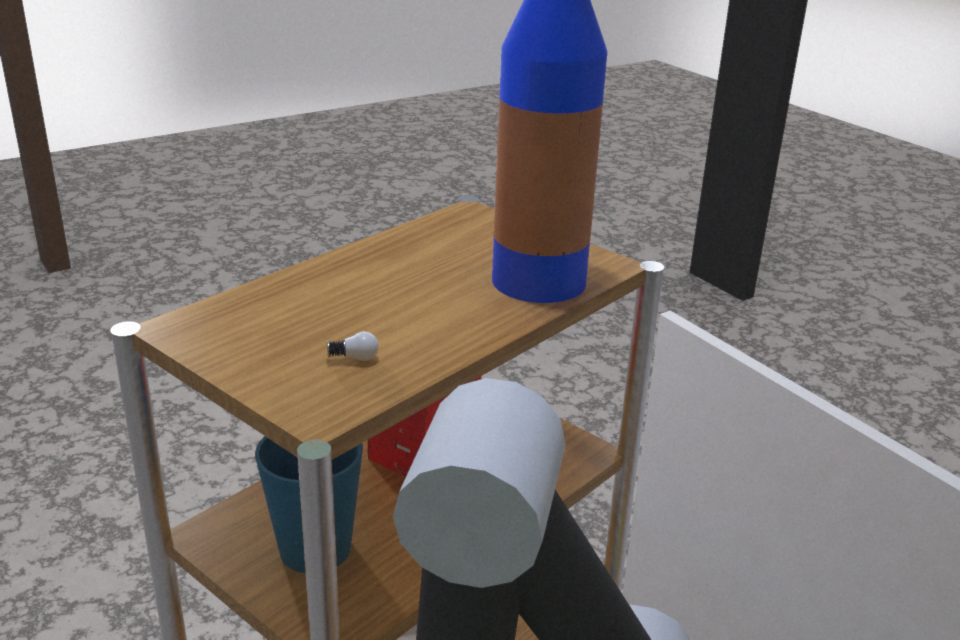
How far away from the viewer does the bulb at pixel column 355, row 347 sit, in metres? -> 0.68 m.
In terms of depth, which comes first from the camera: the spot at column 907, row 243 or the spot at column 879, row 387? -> The spot at column 879, row 387.
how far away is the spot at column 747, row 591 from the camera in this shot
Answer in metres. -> 1.40 m.
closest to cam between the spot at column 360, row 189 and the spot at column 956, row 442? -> The spot at column 956, row 442.
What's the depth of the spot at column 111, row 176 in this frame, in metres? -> 4.60 m.
